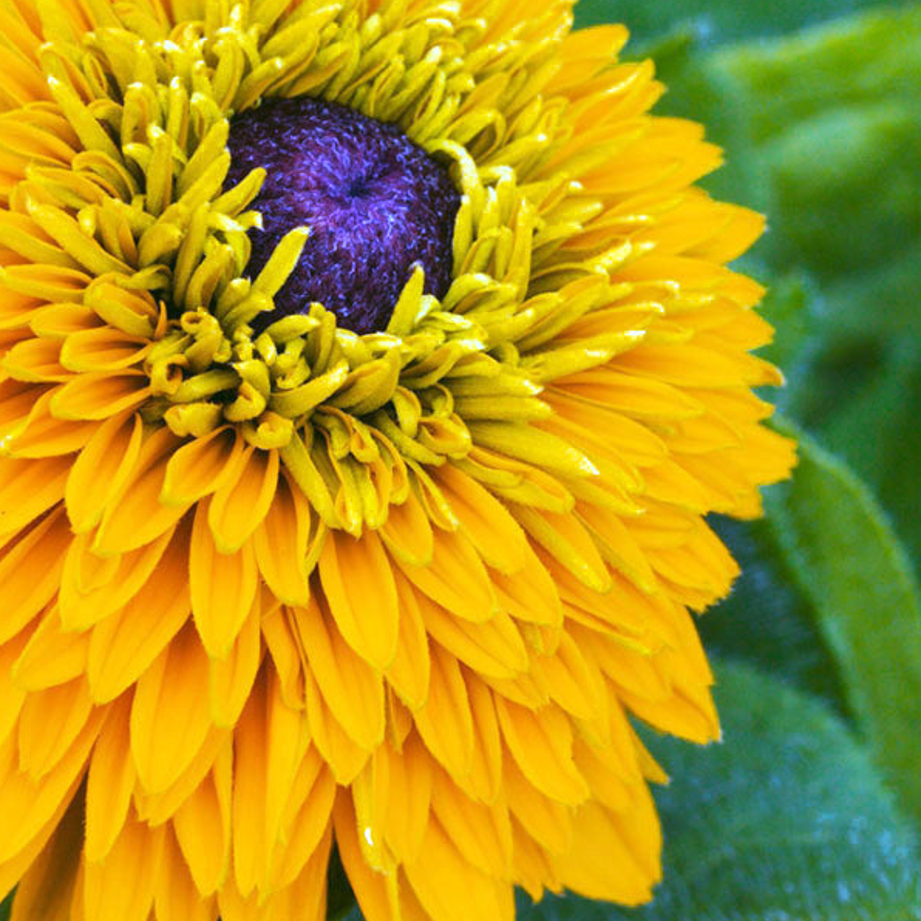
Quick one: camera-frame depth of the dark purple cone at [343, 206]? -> approx. 17.8 centimetres
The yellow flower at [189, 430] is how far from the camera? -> approx. 16.8 centimetres
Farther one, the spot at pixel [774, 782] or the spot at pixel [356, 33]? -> the spot at pixel [774, 782]
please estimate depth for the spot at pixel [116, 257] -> approx. 17.4 centimetres
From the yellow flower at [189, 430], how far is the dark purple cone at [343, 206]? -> approx. 2.2 centimetres
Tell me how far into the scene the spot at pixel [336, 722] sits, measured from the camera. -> approx. 16.5 centimetres
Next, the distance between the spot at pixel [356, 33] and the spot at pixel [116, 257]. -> approx. 2.8 centimetres
